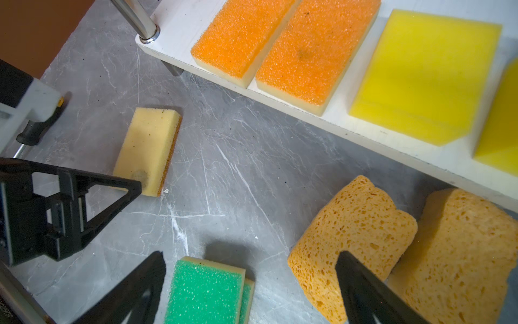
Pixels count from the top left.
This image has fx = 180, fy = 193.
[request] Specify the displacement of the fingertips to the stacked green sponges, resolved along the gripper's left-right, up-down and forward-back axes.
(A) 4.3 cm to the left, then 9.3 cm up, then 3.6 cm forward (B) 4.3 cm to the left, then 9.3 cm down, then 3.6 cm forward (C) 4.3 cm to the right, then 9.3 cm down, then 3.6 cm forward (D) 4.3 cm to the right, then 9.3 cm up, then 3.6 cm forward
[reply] B
